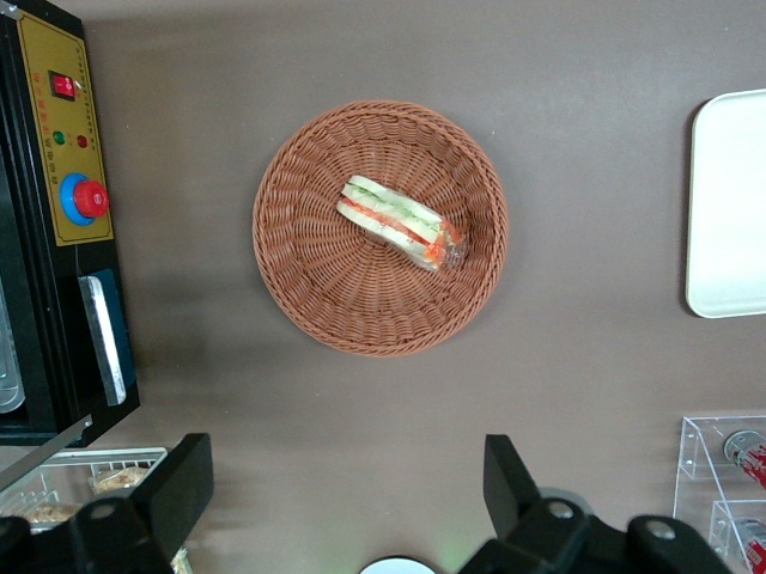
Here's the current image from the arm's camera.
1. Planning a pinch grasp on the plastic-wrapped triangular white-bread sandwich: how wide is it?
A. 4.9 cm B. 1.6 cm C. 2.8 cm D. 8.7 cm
A
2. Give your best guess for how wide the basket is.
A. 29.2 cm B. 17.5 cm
A
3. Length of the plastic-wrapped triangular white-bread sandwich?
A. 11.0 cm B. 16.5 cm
B
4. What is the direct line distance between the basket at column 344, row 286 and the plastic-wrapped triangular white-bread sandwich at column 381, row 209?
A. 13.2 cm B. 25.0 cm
A
